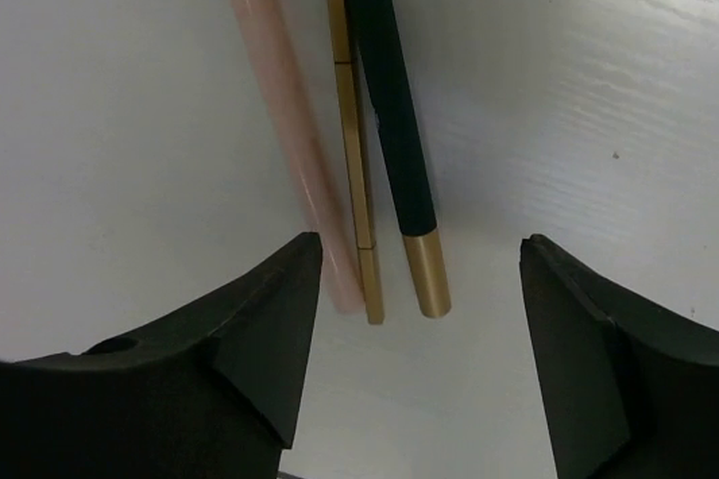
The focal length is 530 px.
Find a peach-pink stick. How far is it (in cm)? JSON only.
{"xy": [255, 4], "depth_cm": 16.5}
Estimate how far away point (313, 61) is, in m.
0.18
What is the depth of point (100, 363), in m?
0.06
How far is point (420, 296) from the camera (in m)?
0.21
